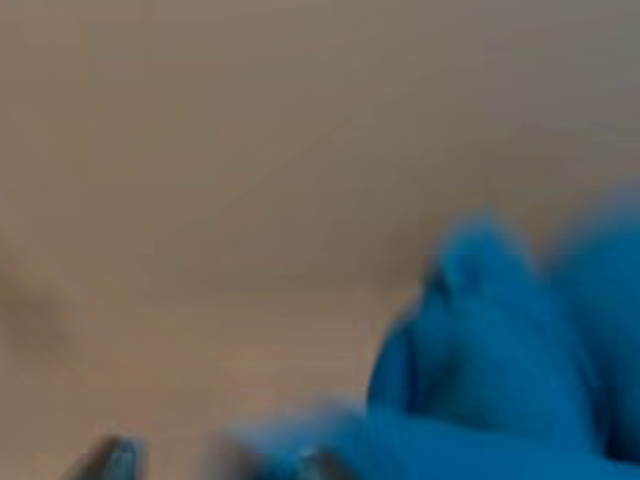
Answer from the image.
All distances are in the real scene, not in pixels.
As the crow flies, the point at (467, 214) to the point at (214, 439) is 0.36 m.
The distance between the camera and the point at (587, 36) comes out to 0.54 m.
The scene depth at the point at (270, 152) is 0.62 m.
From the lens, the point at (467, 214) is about 0.68 m away.
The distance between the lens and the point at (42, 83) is 0.57 m.
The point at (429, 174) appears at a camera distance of 0.64 m.
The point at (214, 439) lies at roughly 0.74 m from the camera.
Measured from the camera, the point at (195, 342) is 0.83 m away.
